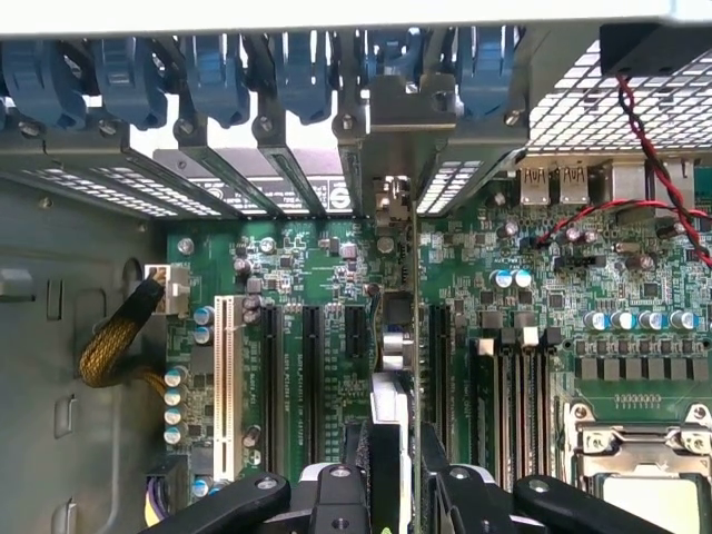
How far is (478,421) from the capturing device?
209 millimetres

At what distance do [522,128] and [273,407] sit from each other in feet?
0.554

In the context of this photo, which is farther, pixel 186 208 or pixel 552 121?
pixel 186 208

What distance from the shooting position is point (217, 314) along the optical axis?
0.205 m

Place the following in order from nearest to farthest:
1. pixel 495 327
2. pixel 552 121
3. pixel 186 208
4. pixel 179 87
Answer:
pixel 179 87, pixel 552 121, pixel 186 208, pixel 495 327

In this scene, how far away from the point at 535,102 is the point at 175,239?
0.573ft

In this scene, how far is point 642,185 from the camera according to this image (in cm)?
18.6

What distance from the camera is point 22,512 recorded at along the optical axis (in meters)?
0.139

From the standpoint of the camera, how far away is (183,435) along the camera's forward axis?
21.4 cm

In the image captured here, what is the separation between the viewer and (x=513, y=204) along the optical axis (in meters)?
0.209

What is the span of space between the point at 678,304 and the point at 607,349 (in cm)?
4.1

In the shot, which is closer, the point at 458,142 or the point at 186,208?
the point at 458,142

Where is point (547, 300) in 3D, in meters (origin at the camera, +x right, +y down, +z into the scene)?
(0.094, 0.014, 0.213)

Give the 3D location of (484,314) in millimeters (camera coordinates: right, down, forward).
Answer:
(63, 20, 213)

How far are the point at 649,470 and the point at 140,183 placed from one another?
0.249 meters

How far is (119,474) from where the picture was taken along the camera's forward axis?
190mm

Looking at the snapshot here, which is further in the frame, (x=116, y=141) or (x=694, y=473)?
(x=694, y=473)

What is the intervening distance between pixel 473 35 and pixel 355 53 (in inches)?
1.05

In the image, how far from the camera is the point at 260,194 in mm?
171

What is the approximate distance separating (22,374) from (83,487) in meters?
0.058

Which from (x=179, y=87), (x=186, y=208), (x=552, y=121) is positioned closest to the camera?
(x=179, y=87)

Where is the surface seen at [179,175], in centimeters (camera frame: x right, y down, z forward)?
(-5.7, -3.2, 14.2)

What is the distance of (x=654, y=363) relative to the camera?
0.205 meters
